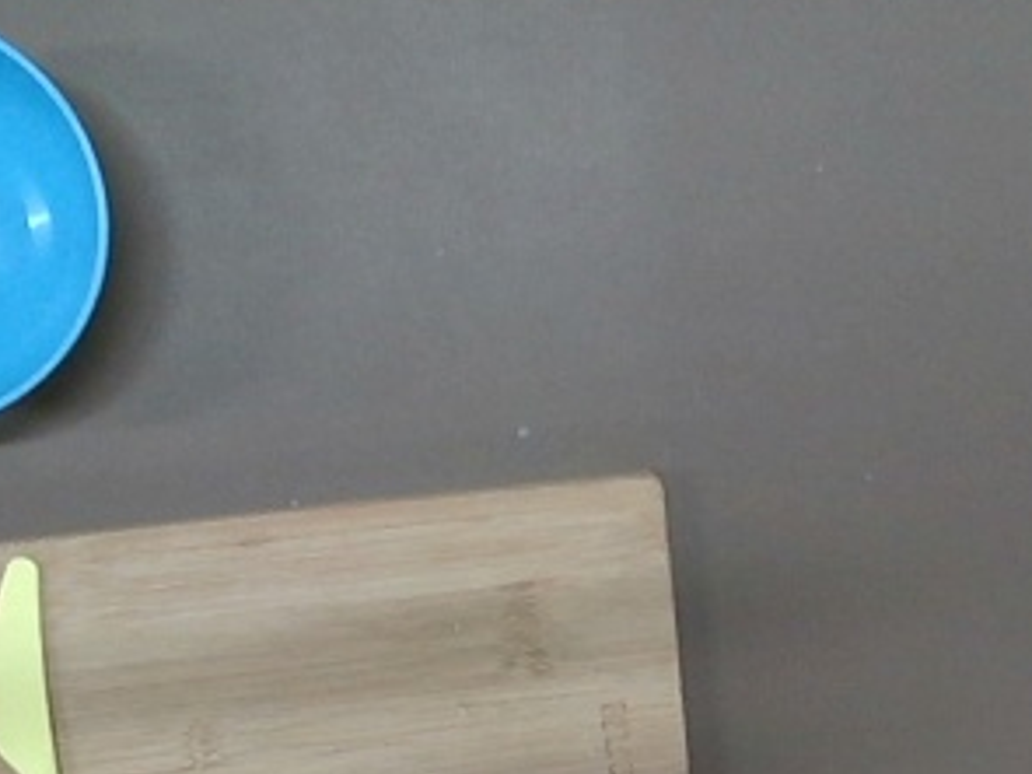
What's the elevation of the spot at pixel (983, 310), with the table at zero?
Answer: 0.0 inches
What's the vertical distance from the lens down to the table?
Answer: 19.9 inches
